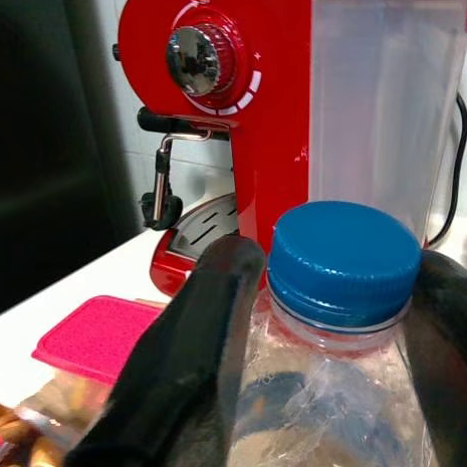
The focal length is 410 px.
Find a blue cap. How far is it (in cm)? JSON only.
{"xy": [343, 265], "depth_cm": 7.7}
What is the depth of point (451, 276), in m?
0.078
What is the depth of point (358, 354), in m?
0.084
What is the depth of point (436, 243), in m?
0.447
